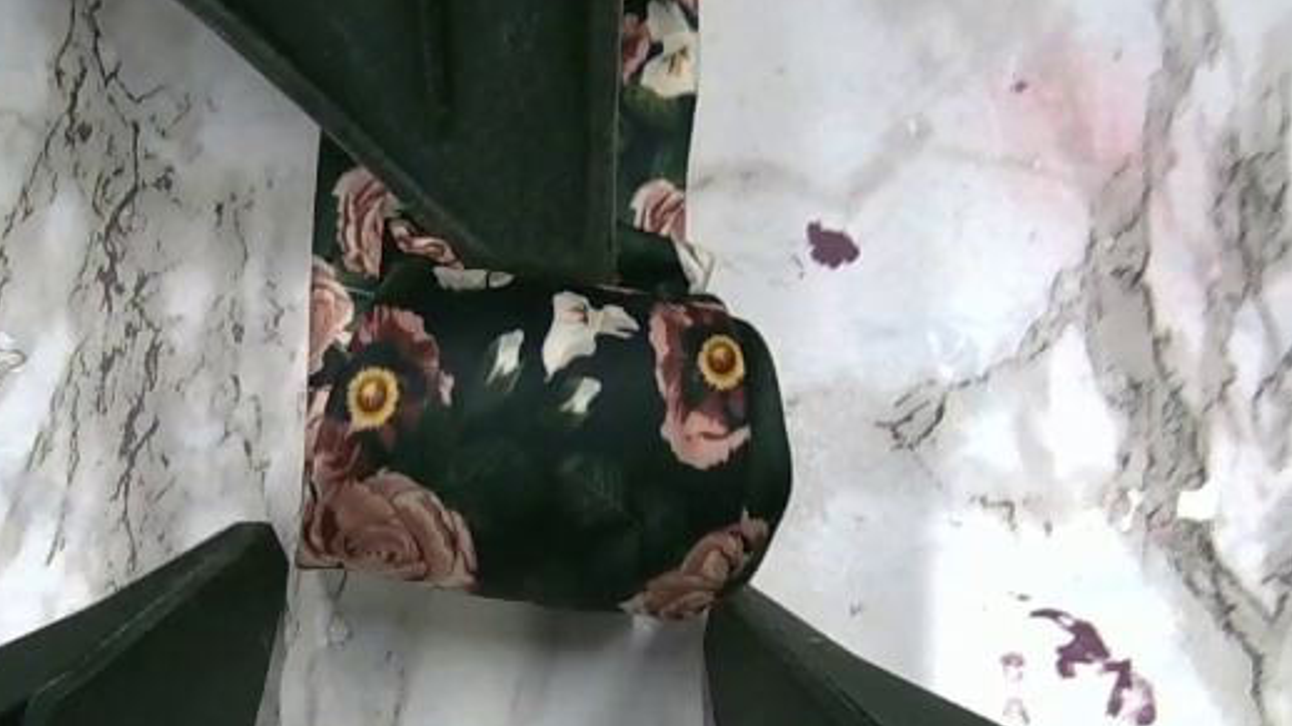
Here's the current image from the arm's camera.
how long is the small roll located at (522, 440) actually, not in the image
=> 57 mm.
